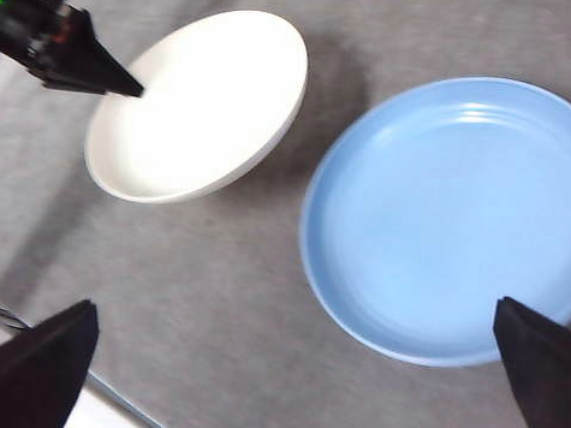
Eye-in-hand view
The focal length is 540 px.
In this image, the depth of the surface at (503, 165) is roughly 35.7 cm.
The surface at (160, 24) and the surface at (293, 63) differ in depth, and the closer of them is the surface at (293, 63).
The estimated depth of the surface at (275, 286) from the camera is 41.0 cm.
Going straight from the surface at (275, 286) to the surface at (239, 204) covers 8.5 cm.
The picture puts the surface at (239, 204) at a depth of 45.9 cm.
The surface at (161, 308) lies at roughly 45.5 cm from the camera.
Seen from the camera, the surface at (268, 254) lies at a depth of 42.5 cm.
